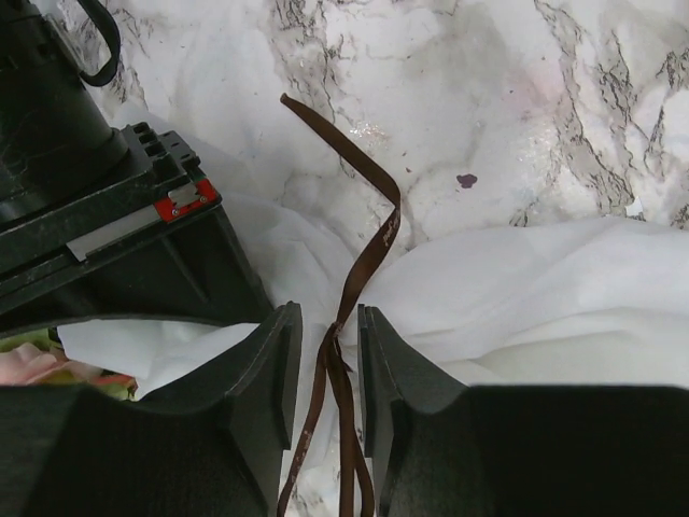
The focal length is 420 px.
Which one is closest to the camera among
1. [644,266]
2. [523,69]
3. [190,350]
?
[644,266]

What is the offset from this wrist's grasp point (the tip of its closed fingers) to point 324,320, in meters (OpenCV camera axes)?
(-0.005, 0.009, 0.058)

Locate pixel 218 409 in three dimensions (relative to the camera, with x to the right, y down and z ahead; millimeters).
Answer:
(-19, 21, 61)

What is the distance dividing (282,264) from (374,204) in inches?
2.27

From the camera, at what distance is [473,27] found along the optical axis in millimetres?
216

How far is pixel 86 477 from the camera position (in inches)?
1.37

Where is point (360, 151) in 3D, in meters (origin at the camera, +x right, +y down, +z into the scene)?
(0.006, -0.061, 0.227)

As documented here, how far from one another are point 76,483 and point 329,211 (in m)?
0.202

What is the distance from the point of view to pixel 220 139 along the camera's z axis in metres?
0.249

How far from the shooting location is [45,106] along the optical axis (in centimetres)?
12.3

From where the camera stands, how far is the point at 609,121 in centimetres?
19.8

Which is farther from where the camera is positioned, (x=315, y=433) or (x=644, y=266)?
(x=315, y=433)

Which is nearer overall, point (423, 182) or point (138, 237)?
point (138, 237)

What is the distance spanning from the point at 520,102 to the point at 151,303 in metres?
0.196

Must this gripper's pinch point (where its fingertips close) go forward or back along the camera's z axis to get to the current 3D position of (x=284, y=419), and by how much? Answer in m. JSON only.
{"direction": "back", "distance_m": 0.039}

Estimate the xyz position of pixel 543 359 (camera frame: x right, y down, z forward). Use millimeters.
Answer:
(88, 43, 190)

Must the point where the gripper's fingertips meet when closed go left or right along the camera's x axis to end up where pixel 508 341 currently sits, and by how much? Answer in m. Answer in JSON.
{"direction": "right", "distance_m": 0.075}

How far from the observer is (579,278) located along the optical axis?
17.1 cm

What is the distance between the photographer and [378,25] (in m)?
0.229

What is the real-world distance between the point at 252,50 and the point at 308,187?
92mm

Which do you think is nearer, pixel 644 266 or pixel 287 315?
pixel 287 315

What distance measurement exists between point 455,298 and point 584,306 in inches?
2.01

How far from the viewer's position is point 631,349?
0.181m

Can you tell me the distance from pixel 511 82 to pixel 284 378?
185 mm

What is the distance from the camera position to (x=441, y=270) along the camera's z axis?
191 millimetres

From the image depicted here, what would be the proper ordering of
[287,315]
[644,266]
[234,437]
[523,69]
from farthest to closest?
[523,69]
[644,266]
[287,315]
[234,437]

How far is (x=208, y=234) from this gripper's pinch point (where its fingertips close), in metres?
0.061
